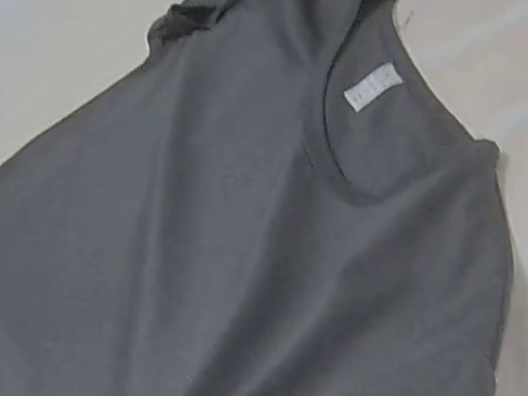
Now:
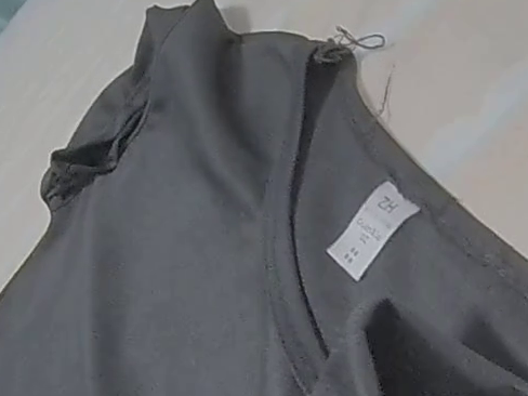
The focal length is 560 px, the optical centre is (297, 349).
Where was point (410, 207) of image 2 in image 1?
[398, 79]
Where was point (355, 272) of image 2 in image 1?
[357, 106]
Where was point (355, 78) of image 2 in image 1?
[392, 7]
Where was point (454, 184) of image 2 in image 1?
[427, 74]
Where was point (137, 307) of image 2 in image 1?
[211, 112]
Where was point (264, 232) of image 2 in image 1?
[310, 78]
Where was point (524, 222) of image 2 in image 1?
[454, 95]
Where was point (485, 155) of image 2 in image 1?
[448, 61]
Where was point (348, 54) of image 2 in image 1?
out of view
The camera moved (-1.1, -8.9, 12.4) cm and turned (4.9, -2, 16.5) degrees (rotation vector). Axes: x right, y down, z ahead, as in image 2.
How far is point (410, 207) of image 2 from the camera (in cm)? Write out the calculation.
Match in image 1: (398, 79)
Lens distortion: too large to triangulate
Depth by eye ≈ 17.5 cm
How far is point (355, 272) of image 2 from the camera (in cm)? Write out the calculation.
Match in image 1: (357, 106)
Lens distortion: too large to triangulate
Depth by eye ≈ 18.4 cm
